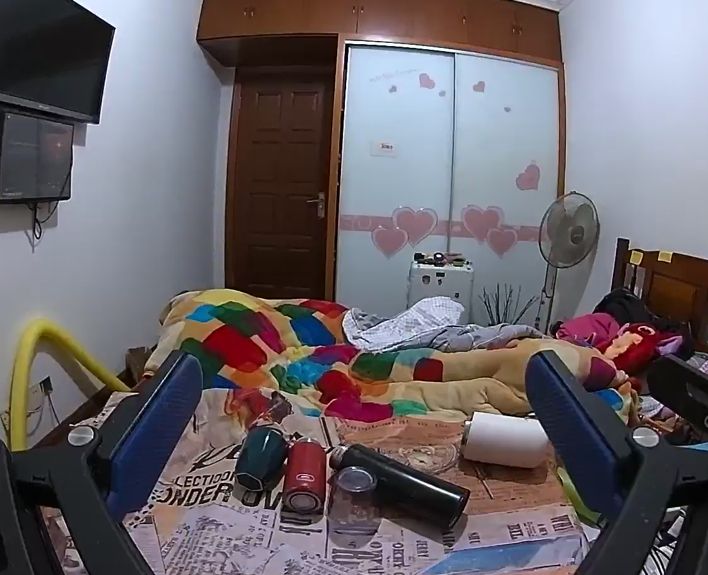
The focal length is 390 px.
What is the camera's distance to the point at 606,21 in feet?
4.766

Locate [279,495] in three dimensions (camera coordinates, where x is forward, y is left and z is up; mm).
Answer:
(516, 111, -314)

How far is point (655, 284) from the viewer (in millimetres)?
1328

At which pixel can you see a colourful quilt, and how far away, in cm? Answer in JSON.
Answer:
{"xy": [338, 361], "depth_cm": 110.5}

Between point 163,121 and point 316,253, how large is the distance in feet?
5.135

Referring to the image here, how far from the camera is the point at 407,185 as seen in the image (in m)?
2.364

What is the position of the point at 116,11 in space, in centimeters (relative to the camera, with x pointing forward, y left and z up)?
(118.3, 111.7, 121.7)

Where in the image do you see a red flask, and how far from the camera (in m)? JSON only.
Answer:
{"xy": [305, 476], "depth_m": 0.489}

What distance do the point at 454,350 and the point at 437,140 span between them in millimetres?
1636

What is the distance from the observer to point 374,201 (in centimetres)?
239.4

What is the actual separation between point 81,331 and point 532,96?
9.571 ft

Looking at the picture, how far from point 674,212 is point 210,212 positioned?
9.995 ft

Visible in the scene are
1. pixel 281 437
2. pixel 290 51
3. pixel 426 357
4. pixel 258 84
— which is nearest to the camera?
pixel 281 437

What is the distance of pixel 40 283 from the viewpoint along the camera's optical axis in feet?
3.597

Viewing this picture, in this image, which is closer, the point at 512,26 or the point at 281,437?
the point at 281,437

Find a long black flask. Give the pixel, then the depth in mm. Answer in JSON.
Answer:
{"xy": [401, 481], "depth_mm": 476}

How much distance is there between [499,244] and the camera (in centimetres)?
240.7

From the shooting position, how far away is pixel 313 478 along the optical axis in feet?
1.608

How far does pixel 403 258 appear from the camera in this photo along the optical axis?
2462 mm

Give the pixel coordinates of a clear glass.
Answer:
(354, 500)

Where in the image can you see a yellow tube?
(21, 374)

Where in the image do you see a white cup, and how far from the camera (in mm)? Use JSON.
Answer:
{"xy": [504, 440], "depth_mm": 545}
